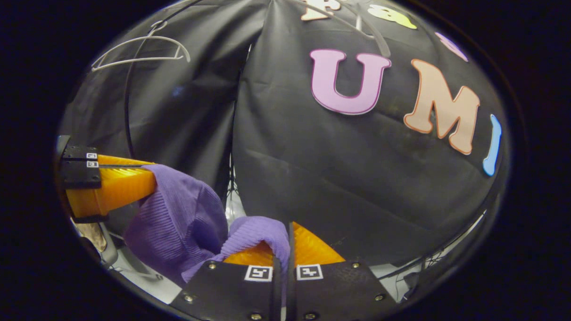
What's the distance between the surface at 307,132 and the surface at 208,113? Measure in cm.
Around 44.3 cm.
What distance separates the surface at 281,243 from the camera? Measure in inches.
Around 3.7 in.
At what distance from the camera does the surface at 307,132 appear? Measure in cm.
Around 55.6 cm.
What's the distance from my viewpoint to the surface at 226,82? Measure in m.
Around 0.574 m.
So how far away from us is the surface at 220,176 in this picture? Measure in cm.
Around 74.5 cm.
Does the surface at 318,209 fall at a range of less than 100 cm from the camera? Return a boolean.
True
